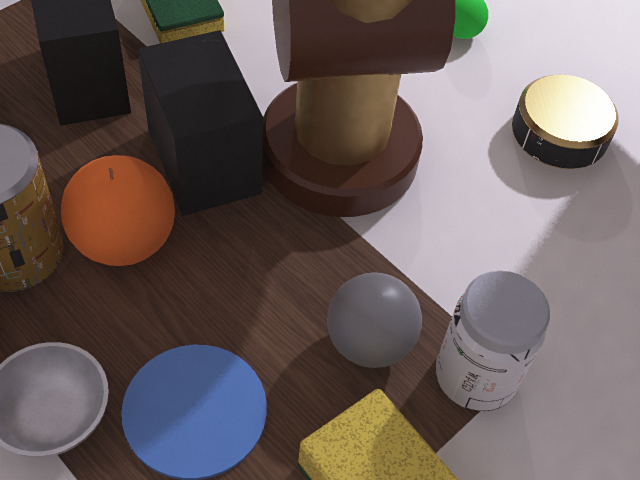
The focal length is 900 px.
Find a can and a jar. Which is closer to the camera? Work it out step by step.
Can: pixel (564, 121), depth ≈ 75.7 cm
Jar: pixel (492, 340), depth ≈ 55.9 cm
Depths: 55.9 < 75.7
Closer: jar
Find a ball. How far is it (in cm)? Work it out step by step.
Pixel: (374, 320)
Edges: (340, 353), (407, 286)
Size in the image = sqrt((407 - 340)^2 + (353 - 286)^2) = 95 px
Real size ≈ 6.5 cm
Distance = focal length * real size / size in the image = 900 * 6.5 / 95 = 61.6 cm
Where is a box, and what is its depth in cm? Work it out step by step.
Pixel: (202, 121)
Edges: (182, 38), (227, 203)
Size in the image = sqrt((227 - 182)^2 + (203 - 38)^2) = 171 px
Real size ≈ 13.3 cm
Distance = focal length * real size / size in the image = 900 * 13.3 / 171 = 70.0 cm
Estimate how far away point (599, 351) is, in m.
0.672
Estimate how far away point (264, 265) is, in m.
0.697
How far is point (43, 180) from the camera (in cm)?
62.3
